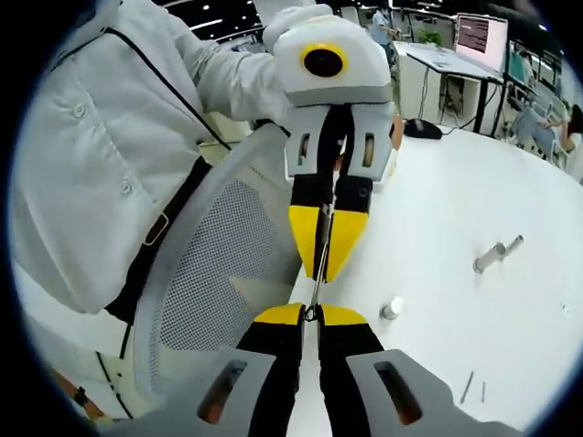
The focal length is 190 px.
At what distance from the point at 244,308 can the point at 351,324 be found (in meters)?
0.222

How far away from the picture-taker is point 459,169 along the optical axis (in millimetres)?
281

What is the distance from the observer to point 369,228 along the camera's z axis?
285 mm

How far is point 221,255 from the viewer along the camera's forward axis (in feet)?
0.819

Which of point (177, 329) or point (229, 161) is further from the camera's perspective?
point (229, 161)

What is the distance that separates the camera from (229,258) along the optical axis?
0.843ft

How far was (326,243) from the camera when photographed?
12.5cm

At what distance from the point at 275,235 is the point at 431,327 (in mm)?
275

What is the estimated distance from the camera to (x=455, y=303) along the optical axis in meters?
0.173

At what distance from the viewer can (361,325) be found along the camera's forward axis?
0.249 ft

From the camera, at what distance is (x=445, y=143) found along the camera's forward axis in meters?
0.330

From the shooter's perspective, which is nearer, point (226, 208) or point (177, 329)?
point (177, 329)

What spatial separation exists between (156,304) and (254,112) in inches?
11.38

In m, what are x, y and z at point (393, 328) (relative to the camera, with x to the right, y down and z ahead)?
(0.127, 0.141, 0.192)

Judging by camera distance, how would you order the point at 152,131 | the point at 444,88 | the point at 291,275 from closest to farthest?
the point at 152,131 < the point at 291,275 < the point at 444,88

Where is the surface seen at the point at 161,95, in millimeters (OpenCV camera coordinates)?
(-148, -137, 146)

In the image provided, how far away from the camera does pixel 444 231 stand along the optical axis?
23.4 cm

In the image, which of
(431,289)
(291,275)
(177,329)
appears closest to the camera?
(177,329)

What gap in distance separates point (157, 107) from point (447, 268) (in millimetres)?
418

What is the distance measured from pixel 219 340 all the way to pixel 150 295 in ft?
0.362

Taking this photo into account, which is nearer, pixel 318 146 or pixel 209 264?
pixel 318 146

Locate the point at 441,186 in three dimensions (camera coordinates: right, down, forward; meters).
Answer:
(0.278, -0.062, 0.278)

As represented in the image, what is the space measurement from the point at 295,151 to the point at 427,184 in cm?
29.8
